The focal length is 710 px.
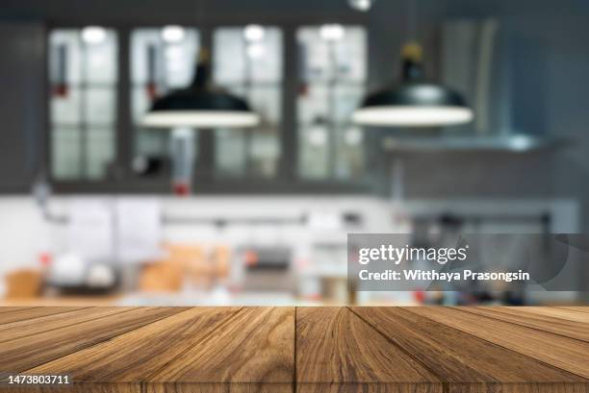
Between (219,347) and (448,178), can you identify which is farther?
(448,178)

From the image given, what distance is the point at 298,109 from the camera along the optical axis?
4.04 m

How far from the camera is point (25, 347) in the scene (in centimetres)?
39

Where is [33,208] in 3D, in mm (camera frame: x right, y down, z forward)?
(-1575, 75, 4305)

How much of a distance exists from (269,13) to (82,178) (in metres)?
1.40

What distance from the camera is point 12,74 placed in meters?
3.96

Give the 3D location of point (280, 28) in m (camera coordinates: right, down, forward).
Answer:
(-0.08, -0.95, 4.01)

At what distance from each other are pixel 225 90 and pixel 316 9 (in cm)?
170

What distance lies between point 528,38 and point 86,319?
165 inches

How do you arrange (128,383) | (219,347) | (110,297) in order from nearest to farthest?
1. (128,383)
2. (219,347)
3. (110,297)

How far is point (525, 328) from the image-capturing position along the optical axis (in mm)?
446

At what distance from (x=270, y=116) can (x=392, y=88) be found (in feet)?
5.98

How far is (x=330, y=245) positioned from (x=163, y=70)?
55.4 inches

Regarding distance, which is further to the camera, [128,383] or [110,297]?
[110,297]

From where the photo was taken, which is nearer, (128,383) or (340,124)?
(128,383)

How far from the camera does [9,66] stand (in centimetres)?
396

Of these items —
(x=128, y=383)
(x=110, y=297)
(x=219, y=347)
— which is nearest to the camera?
(x=128, y=383)

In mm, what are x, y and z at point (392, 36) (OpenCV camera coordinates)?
(569, -931, 4160)

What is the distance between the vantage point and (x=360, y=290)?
17.6 inches

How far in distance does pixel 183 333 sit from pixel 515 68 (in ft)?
13.4

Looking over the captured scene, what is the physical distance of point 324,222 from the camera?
4195mm

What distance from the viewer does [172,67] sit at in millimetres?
4066

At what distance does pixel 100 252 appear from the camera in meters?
4.17
